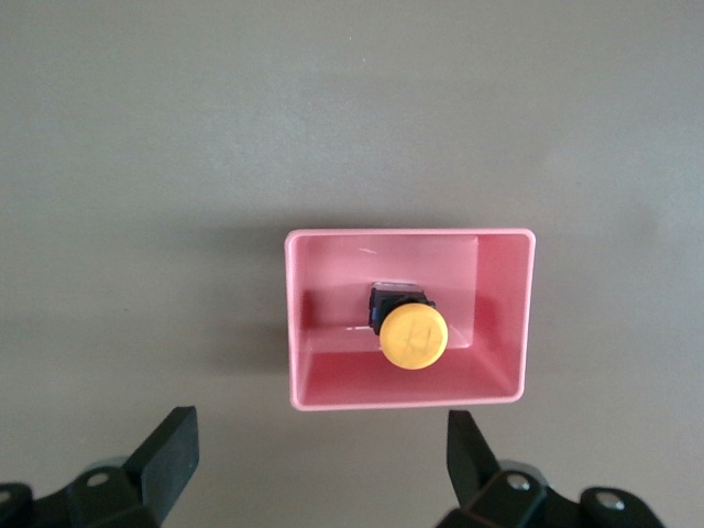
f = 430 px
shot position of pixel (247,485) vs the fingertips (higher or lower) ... lower
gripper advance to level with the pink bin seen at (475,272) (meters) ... 0.161
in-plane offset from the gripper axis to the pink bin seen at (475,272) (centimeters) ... 10.3 right, 3.6 up
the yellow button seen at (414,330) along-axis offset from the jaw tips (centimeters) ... 7.6
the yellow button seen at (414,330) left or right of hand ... right
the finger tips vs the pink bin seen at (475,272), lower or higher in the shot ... lower
